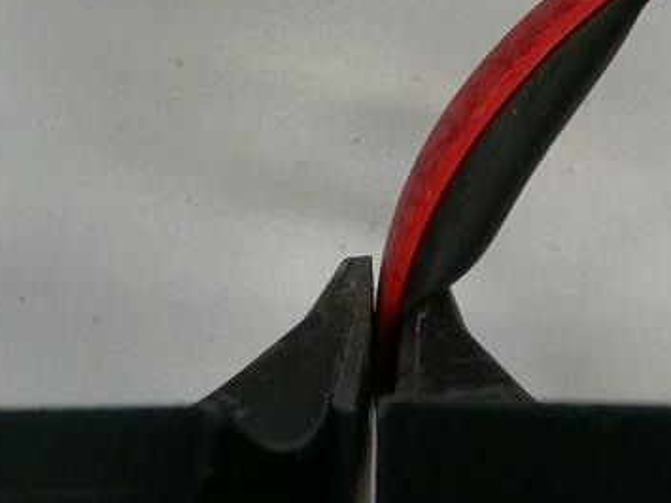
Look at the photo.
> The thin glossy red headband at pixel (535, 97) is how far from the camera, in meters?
approximately 0.108 meters
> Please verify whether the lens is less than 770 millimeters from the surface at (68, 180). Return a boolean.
true
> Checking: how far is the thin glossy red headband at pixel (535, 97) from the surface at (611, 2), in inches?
approximately 0.7 inches
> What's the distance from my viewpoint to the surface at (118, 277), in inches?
approximately 14.9 inches
